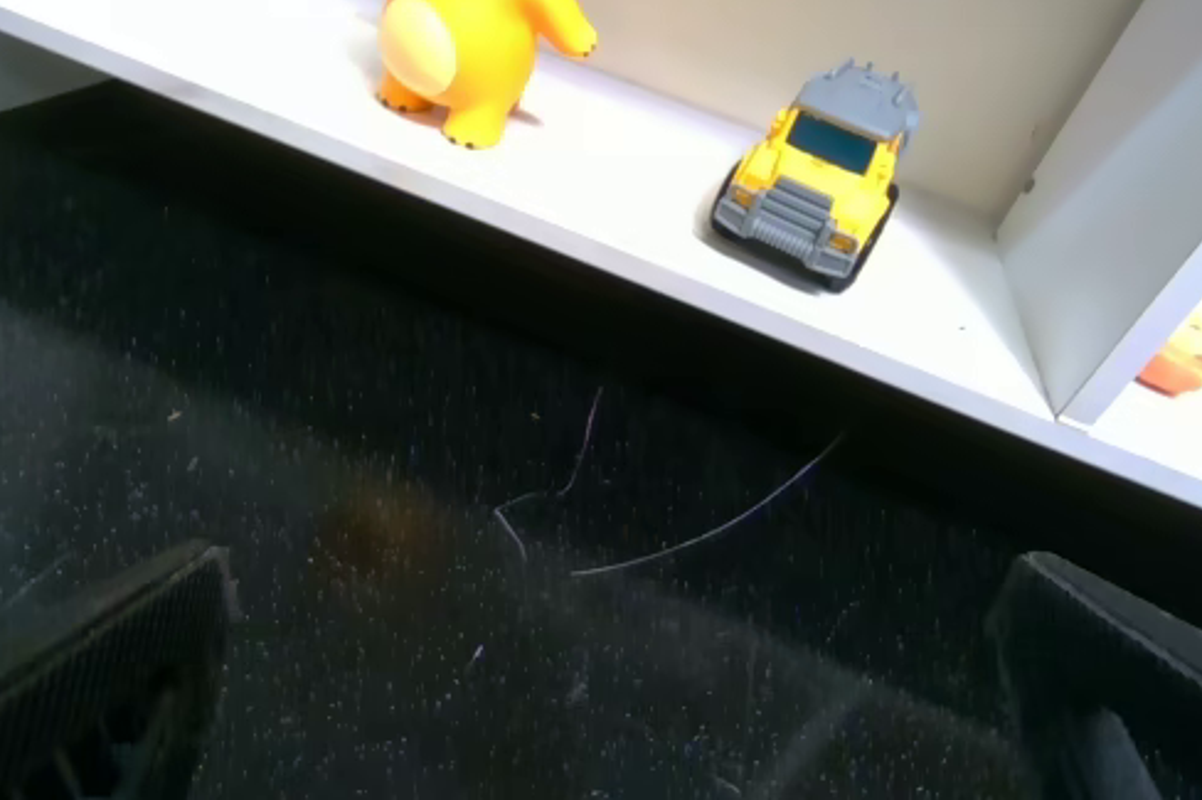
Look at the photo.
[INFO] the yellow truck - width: 5.3 cm
